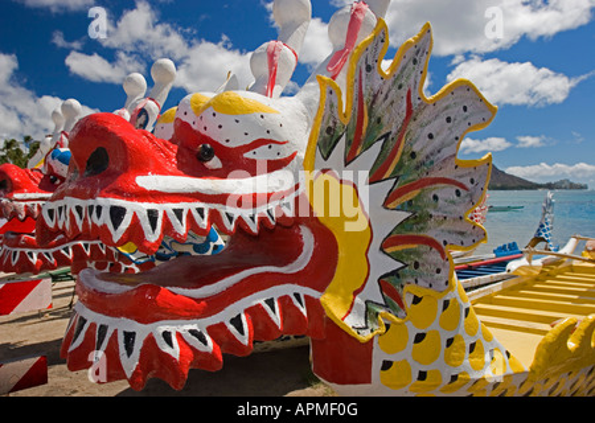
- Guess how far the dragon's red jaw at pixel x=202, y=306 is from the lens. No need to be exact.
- approximately 4 ft
